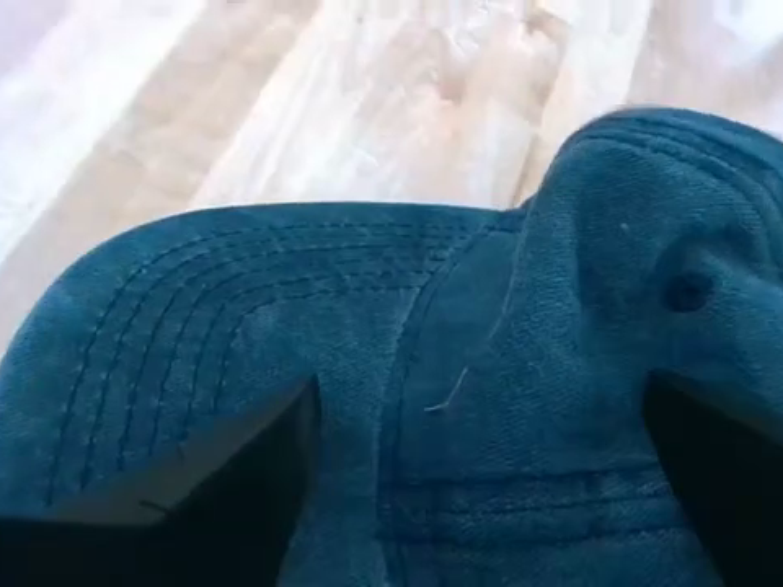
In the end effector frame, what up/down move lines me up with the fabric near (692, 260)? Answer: Shift 24 millimeters up to line up.
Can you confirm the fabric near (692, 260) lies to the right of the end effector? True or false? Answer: True
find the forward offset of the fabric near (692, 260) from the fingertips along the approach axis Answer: Approx. 13 millimeters.
